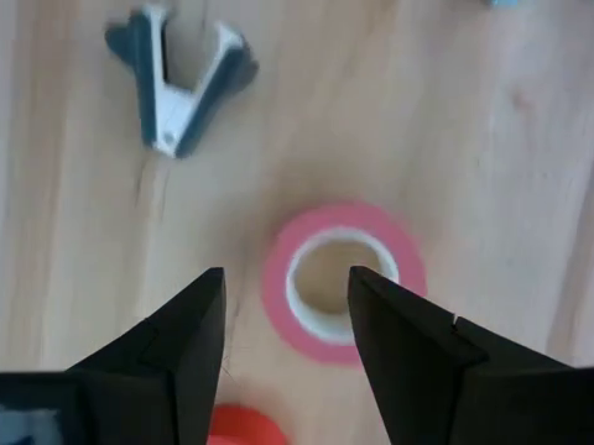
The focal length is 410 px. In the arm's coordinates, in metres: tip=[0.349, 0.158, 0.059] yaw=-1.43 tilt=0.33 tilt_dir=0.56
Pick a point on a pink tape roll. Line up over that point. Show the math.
Pink tape roll: pixel (316, 331)
Going straight down, the gripper lands at: (303, 262)
Gap right in the image ≈ 0.005 m
Gap up in the image ≈ -0.027 m
Image right, in the arm's axes = (cos(yaw), sin(yaw)) = (cos(-1.43), sin(-1.43)) = (0.140, -0.990)
Image up, in the arm's axes = (-sin(yaw), cos(yaw)) = (0.990, 0.140)
Move = gap right × image right + gap up × image up = 0.005 × (0.140, -0.990) + (-0.027) × (0.990, 0.140) = (-0.026, -0.009) m
New position = tip + move = (0.349, 0.158) + (-0.026, -0.009) = (0.323, 0.149) m
Distance to move = √((-0.026)² + (-0.009)²) = 0.028 m
Lined up already (within 0.02 m)? 0.028 ≥ 0.02, so no
